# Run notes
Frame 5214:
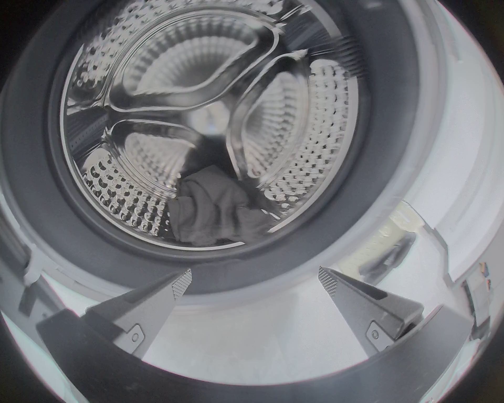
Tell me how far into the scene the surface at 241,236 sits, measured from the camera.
21.4 cm, roughly.
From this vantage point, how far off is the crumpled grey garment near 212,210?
That's 20.0 cm.
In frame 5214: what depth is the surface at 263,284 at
I'd say 17.2 cm.
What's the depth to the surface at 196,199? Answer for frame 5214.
Maybe 20.7 cm.
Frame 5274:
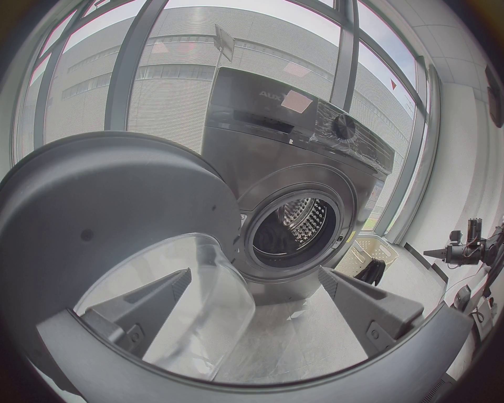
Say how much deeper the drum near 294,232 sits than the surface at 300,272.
About 10.0 cm.
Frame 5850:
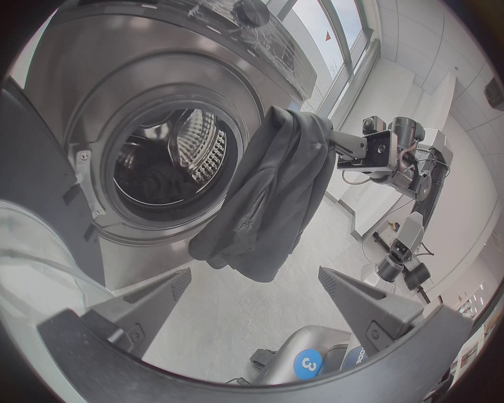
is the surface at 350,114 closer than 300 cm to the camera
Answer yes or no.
yes
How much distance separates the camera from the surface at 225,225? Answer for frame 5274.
Around 21.7 cm.
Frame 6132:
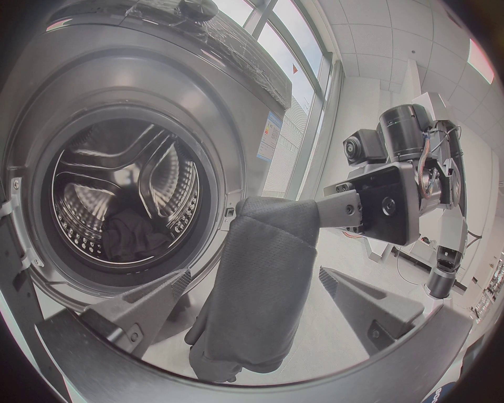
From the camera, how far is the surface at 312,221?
8.9 cm.
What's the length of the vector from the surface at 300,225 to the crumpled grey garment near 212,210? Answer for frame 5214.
About 13.6 cm apart.
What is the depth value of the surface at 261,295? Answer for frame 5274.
Approximately 52.4 cm.
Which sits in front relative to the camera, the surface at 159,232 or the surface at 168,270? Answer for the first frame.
Looks like the surface at 168,270.
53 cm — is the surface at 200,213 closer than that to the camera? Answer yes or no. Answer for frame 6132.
yes
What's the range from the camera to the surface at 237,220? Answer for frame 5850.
Roughly 14.8 cm.
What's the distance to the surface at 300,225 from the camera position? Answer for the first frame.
20.4 cm or so.
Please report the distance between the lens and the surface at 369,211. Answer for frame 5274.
I'd say 41.3 cm.
